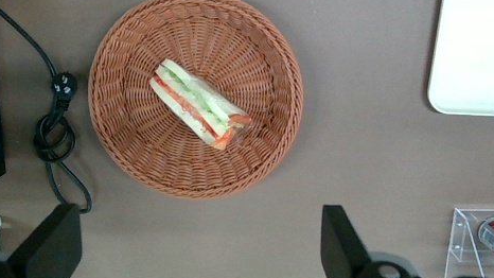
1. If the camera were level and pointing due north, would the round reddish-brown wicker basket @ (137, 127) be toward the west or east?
west
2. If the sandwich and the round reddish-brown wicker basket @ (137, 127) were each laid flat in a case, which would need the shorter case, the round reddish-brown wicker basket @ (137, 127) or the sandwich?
the sandwich
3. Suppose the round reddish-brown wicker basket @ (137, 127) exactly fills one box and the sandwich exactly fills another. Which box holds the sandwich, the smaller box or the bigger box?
the smaller box
